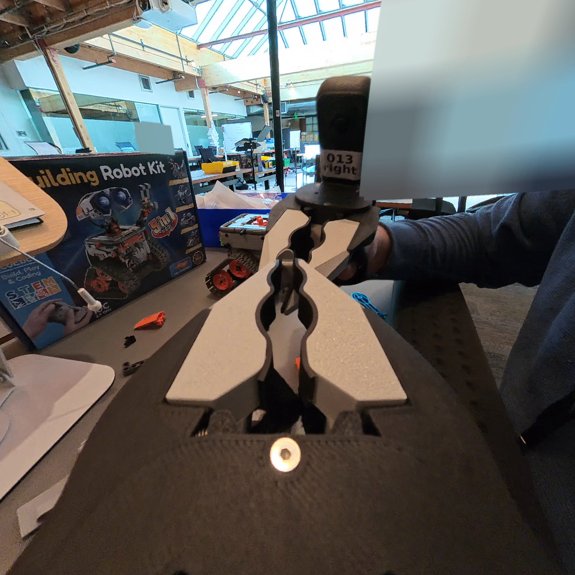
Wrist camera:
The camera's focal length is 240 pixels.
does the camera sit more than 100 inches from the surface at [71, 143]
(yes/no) Yes.
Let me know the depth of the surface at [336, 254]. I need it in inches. 6.7 inches.
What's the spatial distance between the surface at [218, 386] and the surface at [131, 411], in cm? 2.1 centimeters.
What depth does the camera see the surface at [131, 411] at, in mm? 61 millimeters.
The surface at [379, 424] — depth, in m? 0.058 meters.
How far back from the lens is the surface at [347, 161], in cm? 21.8 centimeters.
